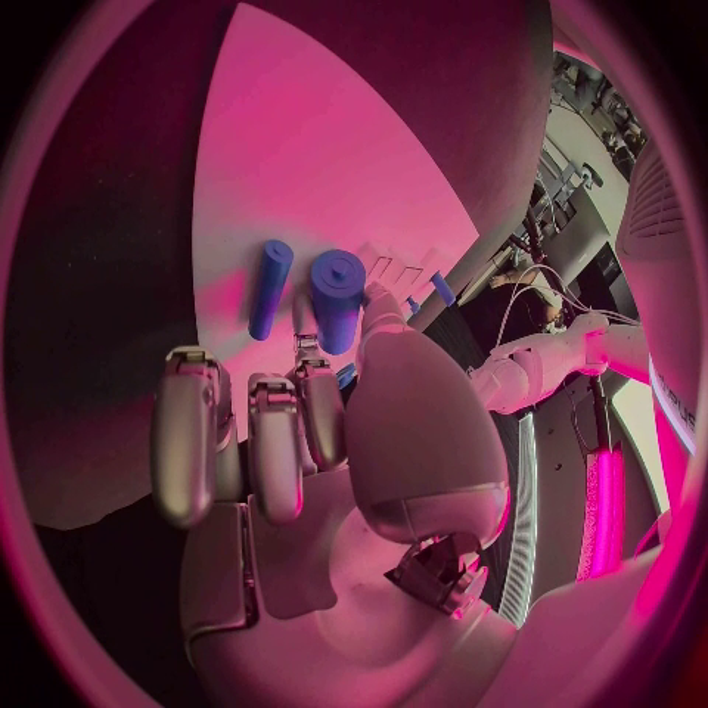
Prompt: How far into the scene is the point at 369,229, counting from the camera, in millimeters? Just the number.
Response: 122

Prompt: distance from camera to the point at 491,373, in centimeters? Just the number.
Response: 31

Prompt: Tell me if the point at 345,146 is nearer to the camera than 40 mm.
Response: no

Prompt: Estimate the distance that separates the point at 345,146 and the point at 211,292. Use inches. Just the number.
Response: 3

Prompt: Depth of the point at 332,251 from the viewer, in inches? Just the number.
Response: 5

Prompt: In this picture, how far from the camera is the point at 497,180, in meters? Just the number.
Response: 0.17

